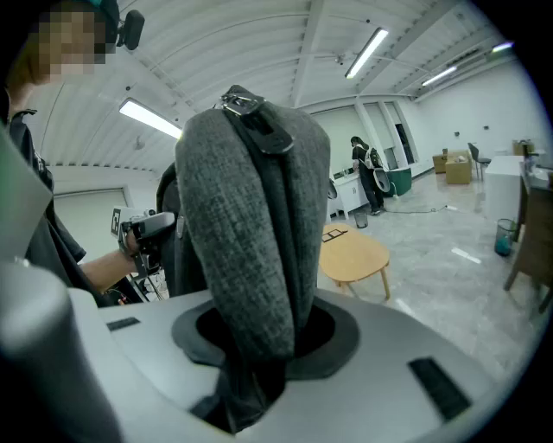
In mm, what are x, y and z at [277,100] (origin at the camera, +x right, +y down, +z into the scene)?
(102, -2376, 2036)

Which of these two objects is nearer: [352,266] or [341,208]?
[352,266]

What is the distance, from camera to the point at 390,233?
1.358 meters

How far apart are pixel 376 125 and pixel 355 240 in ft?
12.177

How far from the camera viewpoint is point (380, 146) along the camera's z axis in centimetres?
244.4

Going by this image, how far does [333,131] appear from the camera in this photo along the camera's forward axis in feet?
8.410

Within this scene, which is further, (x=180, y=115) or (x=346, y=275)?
(x=180, y=115)

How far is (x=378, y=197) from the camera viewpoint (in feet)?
6.688

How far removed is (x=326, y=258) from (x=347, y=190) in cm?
186.8

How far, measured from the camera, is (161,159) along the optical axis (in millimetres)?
2182

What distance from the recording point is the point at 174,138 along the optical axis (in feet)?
5.923

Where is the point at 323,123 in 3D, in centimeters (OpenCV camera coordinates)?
(119.4, -230.0, 253.1)

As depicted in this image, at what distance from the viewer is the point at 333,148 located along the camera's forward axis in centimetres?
264.5

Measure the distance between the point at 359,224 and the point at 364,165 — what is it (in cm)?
110.8

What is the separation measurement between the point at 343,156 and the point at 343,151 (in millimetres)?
107

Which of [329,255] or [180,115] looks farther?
[180,115]

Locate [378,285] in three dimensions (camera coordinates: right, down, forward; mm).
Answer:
(976, 585, 937)

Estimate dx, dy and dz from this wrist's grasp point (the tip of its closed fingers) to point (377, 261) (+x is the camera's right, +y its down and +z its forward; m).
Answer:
(0.634, 0.189, 0.538)

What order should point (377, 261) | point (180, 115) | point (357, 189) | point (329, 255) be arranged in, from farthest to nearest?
point (357, 189) > point (180, 115) > point (329, 255) > point (377, 261)

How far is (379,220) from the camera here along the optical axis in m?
1.765

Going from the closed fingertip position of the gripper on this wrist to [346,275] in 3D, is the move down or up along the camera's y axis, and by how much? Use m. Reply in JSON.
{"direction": "down", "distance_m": 0.269}

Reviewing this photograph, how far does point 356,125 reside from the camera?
2.501 metres

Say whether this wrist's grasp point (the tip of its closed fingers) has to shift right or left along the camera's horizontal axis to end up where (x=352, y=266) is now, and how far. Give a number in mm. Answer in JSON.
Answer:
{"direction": "right", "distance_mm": 510}

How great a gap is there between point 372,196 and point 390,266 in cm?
152.8

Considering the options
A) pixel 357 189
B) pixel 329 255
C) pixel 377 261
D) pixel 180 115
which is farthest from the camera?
pixel 357 189

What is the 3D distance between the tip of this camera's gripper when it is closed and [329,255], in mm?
974

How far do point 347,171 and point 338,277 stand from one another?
9.390 feet
